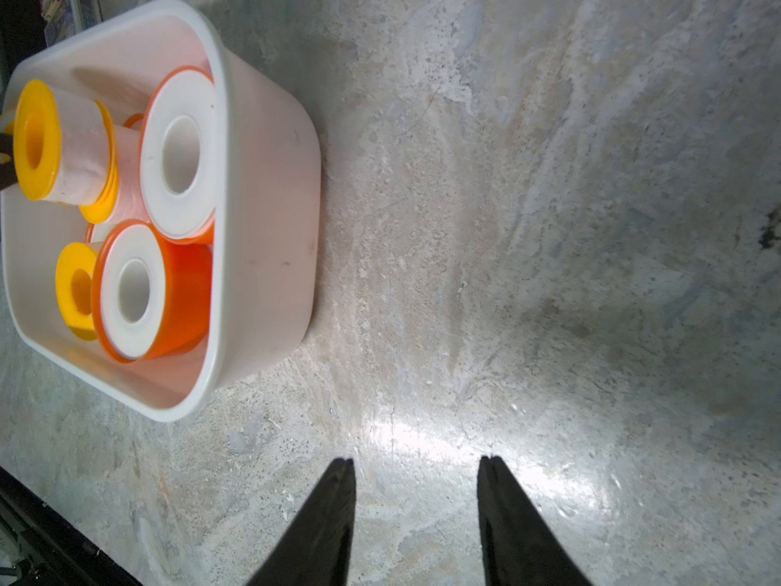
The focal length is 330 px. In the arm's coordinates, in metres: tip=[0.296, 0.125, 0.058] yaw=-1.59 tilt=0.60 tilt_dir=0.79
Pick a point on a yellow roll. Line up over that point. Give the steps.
Yellow roll: pixel (77, 258)
Spot straight below the gripper: (468, 402)
Offset right in the picture ≈ -0.245 m
Offset up in the picture ≈ 0.057 m
Picture right, in the arm's axes = (cos(yaw), sin(yaw)) = (cos(-1.59), sin(-1.59)) = (-0.019, -1.000)
Picture up, in the arm's axes = (-sin(yaw), cos(yaw)) = (1.000, -0.019)
Move = offset right × picture right + offset up × picture up = -0.245 × (-0.019, -1.000) + 0.057 × (1.000, -0.019) = (0.062, 0.244) m
Target = tip + move = (0.296, 0.125) + (0.062, 0.244) = (0.358, 0.369) m
Length of the move = √(0.062² + 0.244²) = 0.252 m
Lined up before the move (within 0.02 m)? 0.252 ≥ 0.02, so no
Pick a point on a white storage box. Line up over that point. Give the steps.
White storage box: pixel (113, 62)
Spot straight below the gripper: (468, 402)
Offset right in the picture ≈ -0.176 m
Offset up in the picture ≈ 0.152 m
Picture right, in the arm's axes = (cos(yaw), sin(yaw)) = (cos(-1.59), sin(-1.59)) = (-0.019, -1.000)
Picture up, in the arm's axes = (-sin(yaw), cos(yaw)) = (1.000, -0.019)
Move = offset right × picture right + offset up × picture up = -0.176 × (-0.019, -1.000) + 0.152 × (1.000, -0.019) = (0.155, 0.173) m
Target = tip + move = (0.296, 0.125) + (0.155, 0.173) = (0.451, 0.298) m
Length of the move = √(0.155² + 0.173²) = 0.232 m
Lined up before the move (within 0.02 m)? 0.232 ≥ 0.02, so no
